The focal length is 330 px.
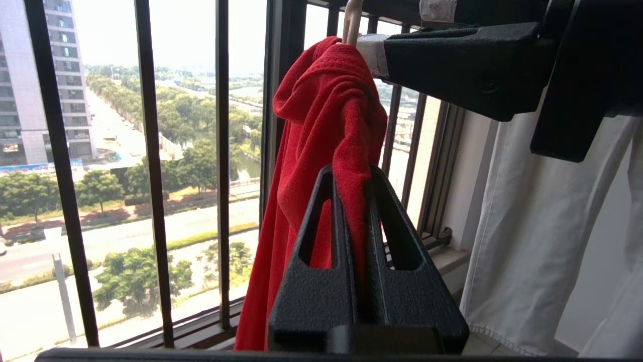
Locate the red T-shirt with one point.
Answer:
[321, 111]

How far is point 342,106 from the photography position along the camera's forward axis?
173 mm
